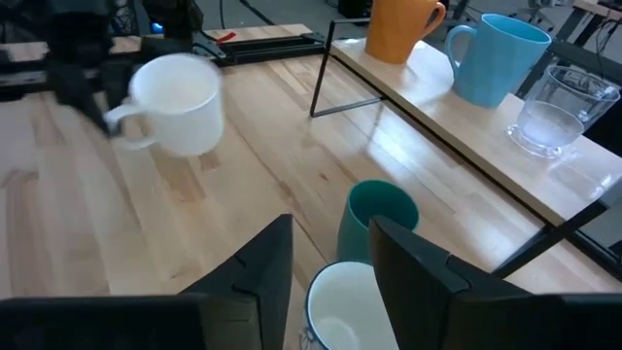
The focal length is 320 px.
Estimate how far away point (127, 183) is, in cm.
42.2
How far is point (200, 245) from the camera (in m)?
0.376
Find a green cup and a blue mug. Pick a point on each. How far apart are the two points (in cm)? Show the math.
Green cup: at (376, 198), depth: about 37.1 cm
Blue mug: at (508, 44), depth: about 37.7 cm
Offset in the image plane: about 24.6 cm
Depth offset = 37.7 - 37.1 = 0.6 cm
Distance = sqrt(offset in the image plane^2 + depth offset^2) = sqrt(24.6^2 + 0.6^2) = 24.6 cm
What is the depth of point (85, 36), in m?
0.316
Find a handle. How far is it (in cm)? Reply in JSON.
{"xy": [463, 28], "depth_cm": 41.0}
